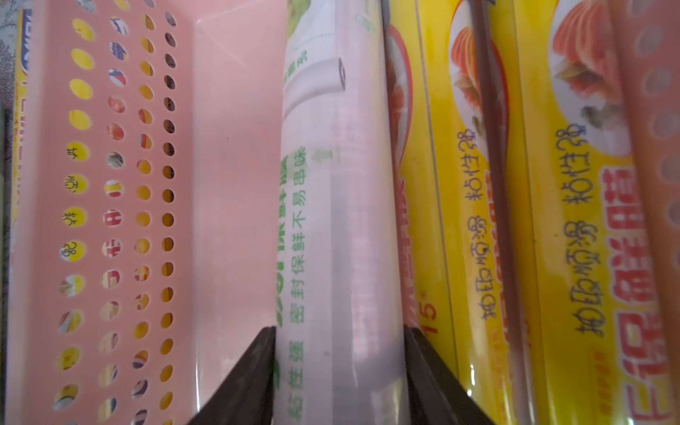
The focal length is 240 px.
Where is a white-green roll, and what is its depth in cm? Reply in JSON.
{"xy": [331, 184], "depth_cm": 8.8}
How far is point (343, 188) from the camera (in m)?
0.09
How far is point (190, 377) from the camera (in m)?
0.16
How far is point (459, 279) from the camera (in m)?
0.09
